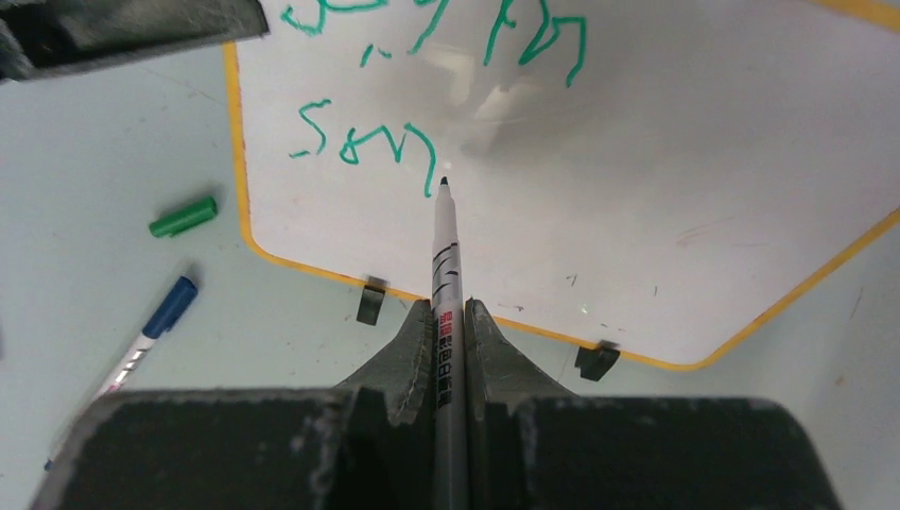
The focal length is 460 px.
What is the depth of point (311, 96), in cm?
19.6
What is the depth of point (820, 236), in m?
0.208
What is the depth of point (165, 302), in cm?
28.4
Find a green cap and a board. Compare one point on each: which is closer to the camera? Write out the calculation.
Green cap: at (201, 211), depth: about 28.7 cm
Board: at (657, 135), depth: about 18.5 cm
Comparison: 18.5 < 28.7
Closer to the camera: board
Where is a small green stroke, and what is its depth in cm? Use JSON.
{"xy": [323, 103], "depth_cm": 19.8}
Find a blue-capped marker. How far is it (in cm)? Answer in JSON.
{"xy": [183, 292], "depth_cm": 28.4}
